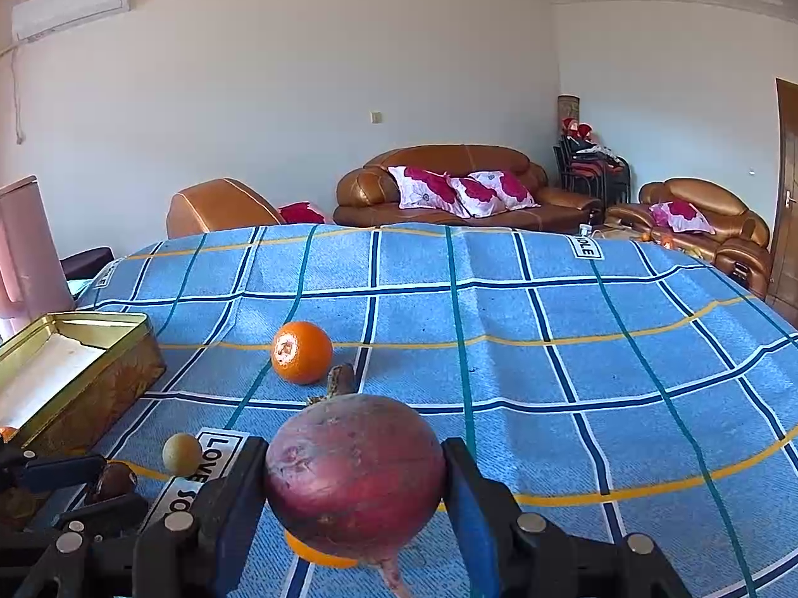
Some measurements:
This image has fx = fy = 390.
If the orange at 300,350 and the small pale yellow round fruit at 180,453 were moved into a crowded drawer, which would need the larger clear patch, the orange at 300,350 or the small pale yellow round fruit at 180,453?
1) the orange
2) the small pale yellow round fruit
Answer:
1) the orange
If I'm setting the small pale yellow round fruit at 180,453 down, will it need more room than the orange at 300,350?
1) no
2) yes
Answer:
1) no
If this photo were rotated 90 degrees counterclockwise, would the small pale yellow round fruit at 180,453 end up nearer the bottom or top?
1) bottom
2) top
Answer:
1) bottom
